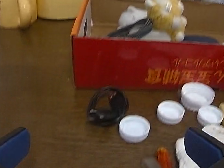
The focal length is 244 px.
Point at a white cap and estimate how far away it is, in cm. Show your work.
Pixel: (134, 128)
Opposite edges: (118, 129), (150, 129)
Size in pixels = 150 - 118 = 32 px
Real size ~ 3.1 cm
Distance = focal length * real size / size in pixels = 244 * 3.1 / 32 = 23.6 cm
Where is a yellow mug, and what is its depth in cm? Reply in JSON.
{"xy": [15, 7], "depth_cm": 45.9}
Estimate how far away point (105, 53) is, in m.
0.272
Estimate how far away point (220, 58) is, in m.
0.273
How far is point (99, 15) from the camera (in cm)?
48.1
